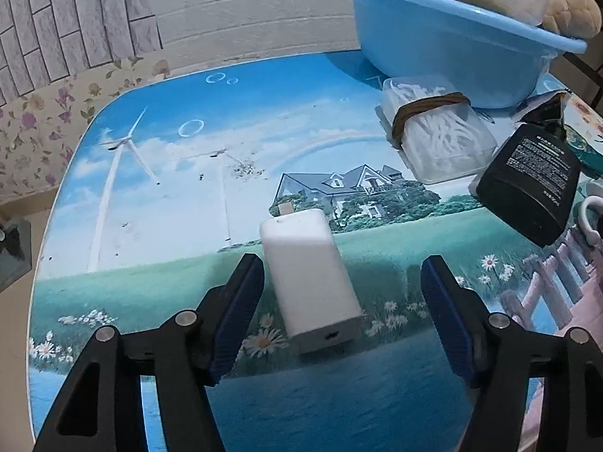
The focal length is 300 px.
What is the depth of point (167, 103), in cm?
22.8
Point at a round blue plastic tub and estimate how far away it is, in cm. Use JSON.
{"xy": [494, 57], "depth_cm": 17.9}
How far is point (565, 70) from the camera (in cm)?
101.2
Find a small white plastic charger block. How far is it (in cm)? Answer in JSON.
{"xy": [313, 289], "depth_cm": 9.2}
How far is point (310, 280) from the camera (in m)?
0.094
